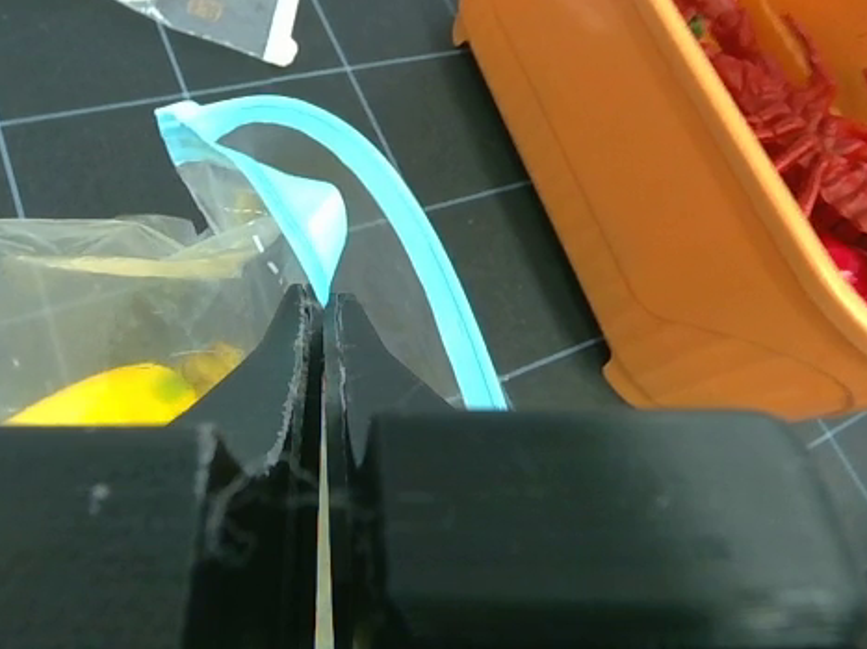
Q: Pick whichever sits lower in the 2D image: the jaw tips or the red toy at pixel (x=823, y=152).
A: the jaw tips
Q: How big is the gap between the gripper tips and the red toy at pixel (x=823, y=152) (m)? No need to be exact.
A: about 0.40 m
